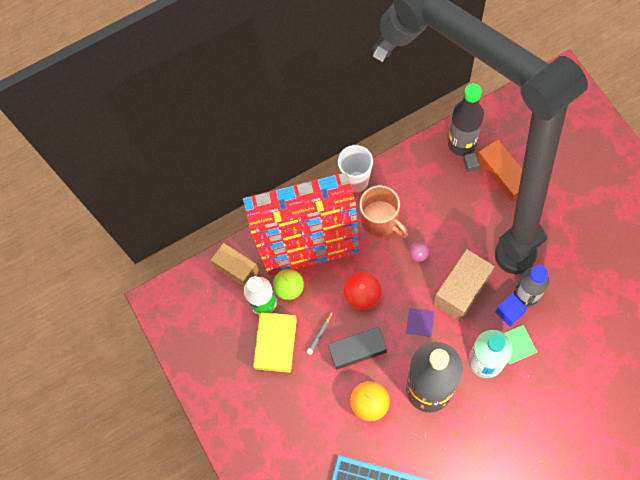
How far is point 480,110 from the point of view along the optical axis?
1.737 metres

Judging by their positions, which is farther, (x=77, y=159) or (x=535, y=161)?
(x=77, y=159)

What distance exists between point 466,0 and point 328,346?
972mm

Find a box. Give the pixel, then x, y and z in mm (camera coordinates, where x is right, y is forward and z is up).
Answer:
[304,223], at (-27, 1594, 29)

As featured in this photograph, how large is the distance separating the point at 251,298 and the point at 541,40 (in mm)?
1430

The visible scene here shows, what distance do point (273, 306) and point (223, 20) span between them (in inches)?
22.26

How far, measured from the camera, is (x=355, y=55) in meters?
2.143

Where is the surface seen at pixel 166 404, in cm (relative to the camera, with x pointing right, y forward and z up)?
(-40.8, 239.8, -43.7)

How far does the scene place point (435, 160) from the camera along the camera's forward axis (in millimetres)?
1885

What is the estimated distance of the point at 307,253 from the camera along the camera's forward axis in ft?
5.754

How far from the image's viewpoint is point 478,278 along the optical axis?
171.6 cm

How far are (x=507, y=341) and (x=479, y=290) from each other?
0.142 meters

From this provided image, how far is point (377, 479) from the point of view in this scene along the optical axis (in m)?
1.674

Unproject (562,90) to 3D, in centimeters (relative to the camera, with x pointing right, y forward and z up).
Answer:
(32.2, 120.0, 19.9)

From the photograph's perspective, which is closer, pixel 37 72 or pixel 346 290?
pixel 37 72

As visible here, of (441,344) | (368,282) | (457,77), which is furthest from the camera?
(457,77)

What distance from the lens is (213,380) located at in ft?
5.795

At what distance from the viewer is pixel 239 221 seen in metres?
2.550
